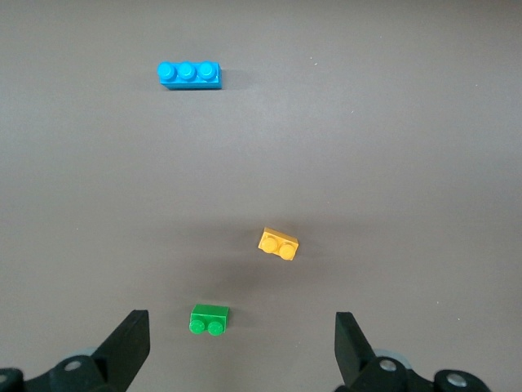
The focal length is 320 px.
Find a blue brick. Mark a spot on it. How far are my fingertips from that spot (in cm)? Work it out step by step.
Where the fingertips would meet: at (243, 319), depth: about 16.4 cm
Blue brick: at (185, 75), depth: about 48.3 cm
Ahead = object depth - fingertip depth = 48.3 - 16.4 = 31.9 cm
Right of the fingertips: about -10.9 cm
Down from the fingertips: about -25.2 cm
Total distance = sqrt(ahead^2 + right^2 + down^2) = sqrt(31.9^2 + (-10.9)^2 + (-25.2)^2) = 42.1 cm
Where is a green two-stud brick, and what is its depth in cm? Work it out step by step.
Position in the image: (207, 318)
Edge pixels: (190, 318), (227, 321)
Apparent size = sqrt((227 - 190)^2 + (321 - 318)^2) = 37 px
True size: about 6.3 cm
Depth = focal length * true size / apparent size = 320 * 6.3 / 37 = 54.5 cm
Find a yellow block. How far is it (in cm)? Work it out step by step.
Position in the image: (274, 242)
Edge pixels: (261, 238), (295, 250)
Apparent size = sqrt((295 - 261)^2 + (250 - 238)^2) = 36 px
True size: about 6.0 cm
Depth = focal length * true size / apparent size = 320 * 6.0 / 36 = 53.3 cm
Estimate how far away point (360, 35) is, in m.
0.523
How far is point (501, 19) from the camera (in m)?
0.519
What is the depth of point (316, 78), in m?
0.532
